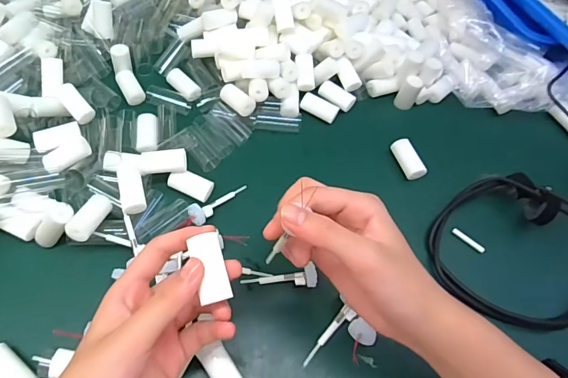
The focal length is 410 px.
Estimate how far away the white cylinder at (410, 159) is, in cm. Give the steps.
Opposite edges: (396, 140), (419, 178)
True size ~ 4.7 cm
Apparent size = sqrt((419 - 396)**2 + (178 - 140)**2) = 44 px
Depth = focal length * true size / apparent size = 410 * 4.7 / 44 = 43.8 cm
